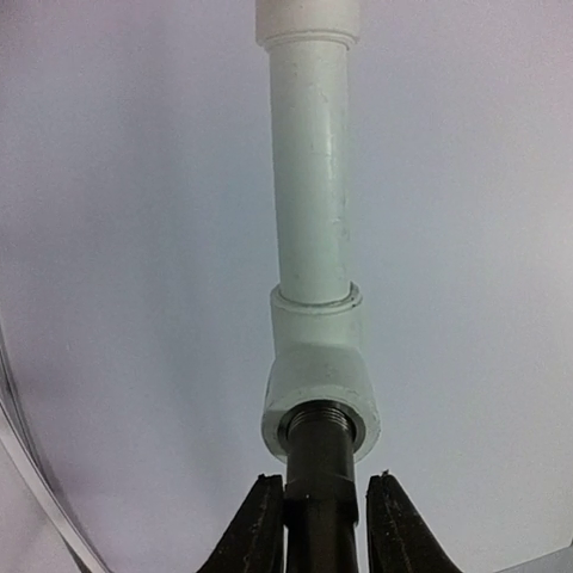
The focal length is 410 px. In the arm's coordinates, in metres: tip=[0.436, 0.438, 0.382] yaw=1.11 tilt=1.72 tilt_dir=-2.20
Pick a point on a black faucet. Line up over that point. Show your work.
Black faucet: at (319, 484)
Where the gripper would land: (333, 492)
Error right in the picture: about -0.002 m
Error up in the picture: about -0.003 m
Picture right, in the arm's axes = (cos(yaw), sin(yaw)) = (cos(1.11), sin(1.11)) = (0.445, 0.896)
Picture up, in the arm's axes = (-sin(yaw), cos(yaw)) = (-0.896, 0.445)
Move = error right * picture right + error up * picture up = -0.002 * (0.445, 0.896) + (-0.003) * (-0.896, 0.445) = (0.002, -0.003) m
New position = tip + move = (0.436, 0.438) + (0.002, -0.003) = (0.438, 0.435) m
Distance to move = sqrt(0.002^2 + (-0.003)^2) = 0.004 m
Lined up already (within 0.02 m)? 0.004 < 0.02, so yes
